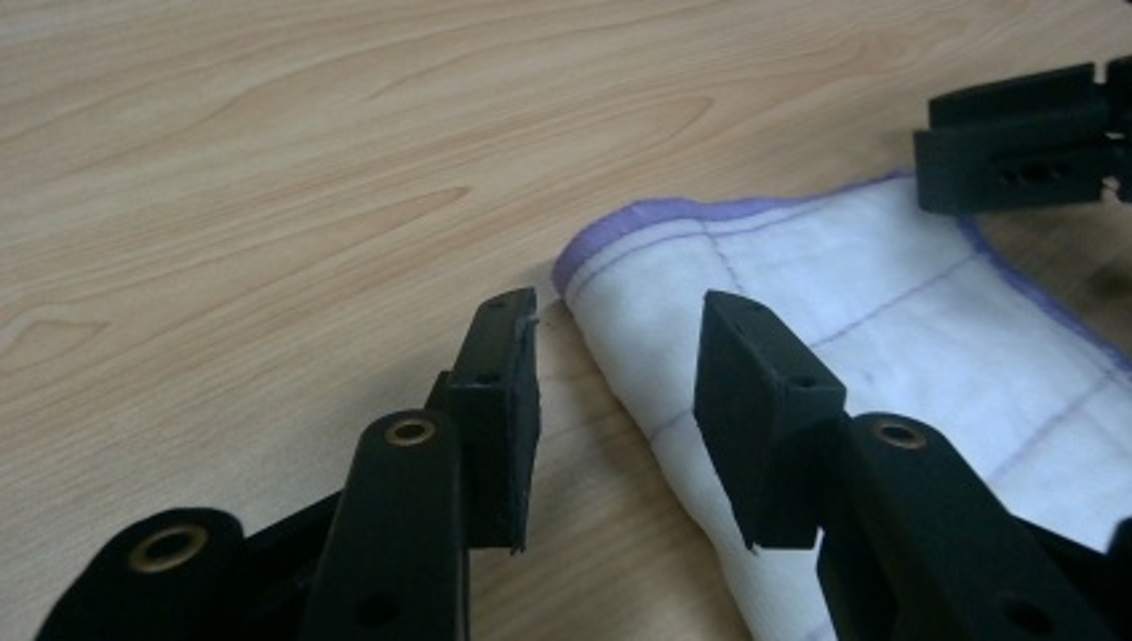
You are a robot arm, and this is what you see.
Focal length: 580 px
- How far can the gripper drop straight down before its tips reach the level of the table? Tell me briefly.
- The drop is 0.026 meters.
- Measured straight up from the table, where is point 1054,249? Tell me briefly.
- It's 0.000 meters up.
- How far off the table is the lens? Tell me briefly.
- It's 0.123 meters up.
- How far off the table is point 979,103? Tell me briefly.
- Its height is 0.038 meters.
